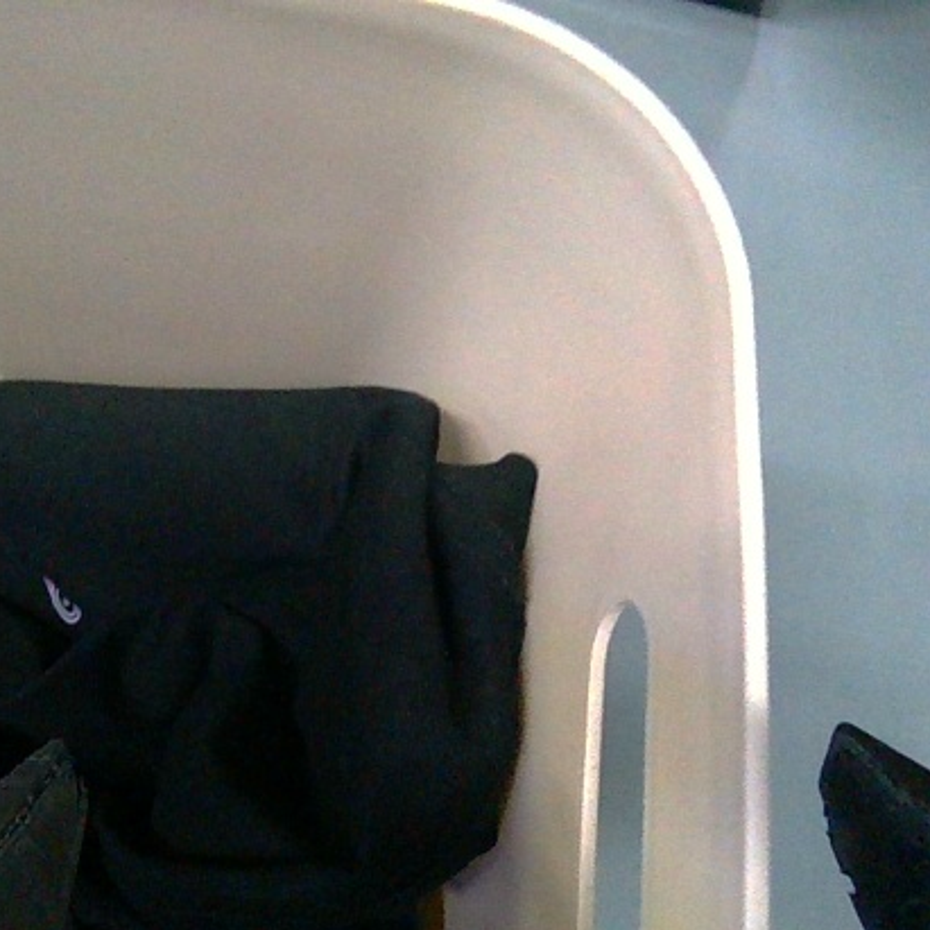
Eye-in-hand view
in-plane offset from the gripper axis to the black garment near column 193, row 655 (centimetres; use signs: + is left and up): (+5.7, -9.4)
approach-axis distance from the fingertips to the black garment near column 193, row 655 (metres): 0.146
